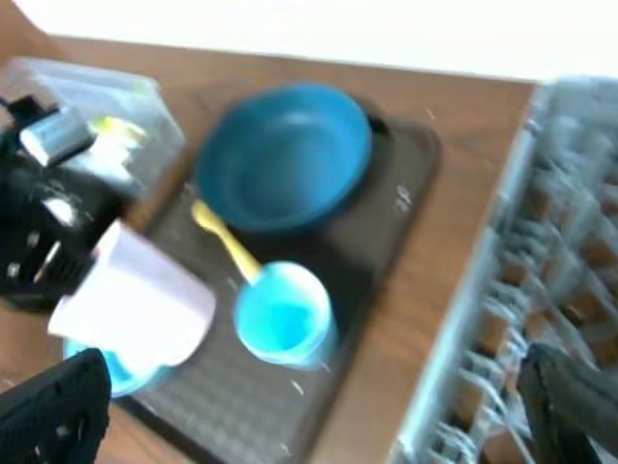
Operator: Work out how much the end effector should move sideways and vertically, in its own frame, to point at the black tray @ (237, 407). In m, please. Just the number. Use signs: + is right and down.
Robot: (-0.066, 0.240)
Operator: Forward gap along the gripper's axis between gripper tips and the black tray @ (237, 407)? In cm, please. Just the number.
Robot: 21.2
